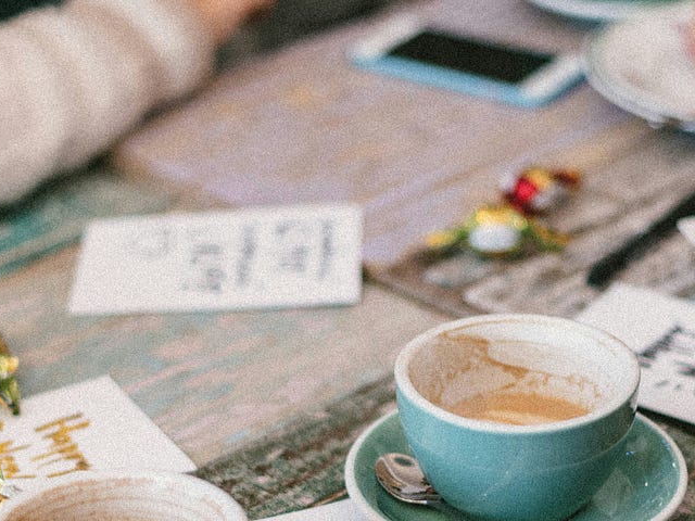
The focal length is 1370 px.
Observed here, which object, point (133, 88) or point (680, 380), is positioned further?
point (133, 88)

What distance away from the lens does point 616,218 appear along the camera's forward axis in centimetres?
114

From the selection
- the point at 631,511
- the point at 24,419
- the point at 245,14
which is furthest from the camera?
the point at 245,14

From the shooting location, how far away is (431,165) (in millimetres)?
1269

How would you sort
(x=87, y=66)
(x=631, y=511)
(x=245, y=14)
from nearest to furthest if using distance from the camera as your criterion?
(x=631, y=511) → (x=87, y=66) → (x=245, y=14)

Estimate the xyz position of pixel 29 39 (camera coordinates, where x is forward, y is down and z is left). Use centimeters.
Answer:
(130, -21, 29)

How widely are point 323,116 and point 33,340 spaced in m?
0.48

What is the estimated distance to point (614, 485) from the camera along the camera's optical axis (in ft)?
2.46

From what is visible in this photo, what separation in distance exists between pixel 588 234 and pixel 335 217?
0.71 feet

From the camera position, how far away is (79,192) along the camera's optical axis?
1.27 metres

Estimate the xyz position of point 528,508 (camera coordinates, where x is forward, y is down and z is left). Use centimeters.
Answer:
(70, 13, -9)

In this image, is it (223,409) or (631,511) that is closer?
(631,511)

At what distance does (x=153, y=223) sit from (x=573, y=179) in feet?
1.20

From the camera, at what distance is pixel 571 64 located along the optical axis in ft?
4.73

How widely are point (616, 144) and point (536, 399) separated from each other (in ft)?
1.85

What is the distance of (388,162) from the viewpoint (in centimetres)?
128

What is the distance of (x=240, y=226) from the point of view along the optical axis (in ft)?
3.84

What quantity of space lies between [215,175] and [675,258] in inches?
17.3

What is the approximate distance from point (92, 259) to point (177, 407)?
0.25 meters

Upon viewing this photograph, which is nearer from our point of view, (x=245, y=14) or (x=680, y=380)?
(x=680, y=380)

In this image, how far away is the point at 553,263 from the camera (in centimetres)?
108

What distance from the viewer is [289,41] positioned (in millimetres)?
2031

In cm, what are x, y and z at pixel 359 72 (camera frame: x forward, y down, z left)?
(148, -20, -1)
